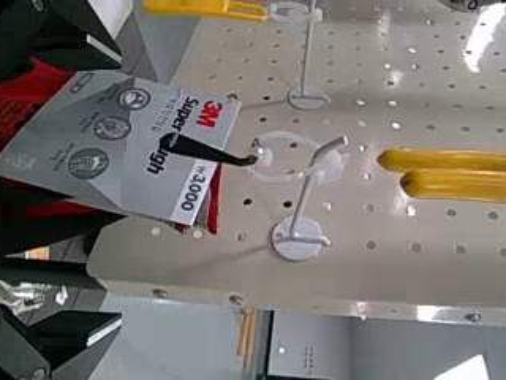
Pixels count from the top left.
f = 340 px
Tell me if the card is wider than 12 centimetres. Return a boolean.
false
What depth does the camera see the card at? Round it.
roughly 15 centimetres
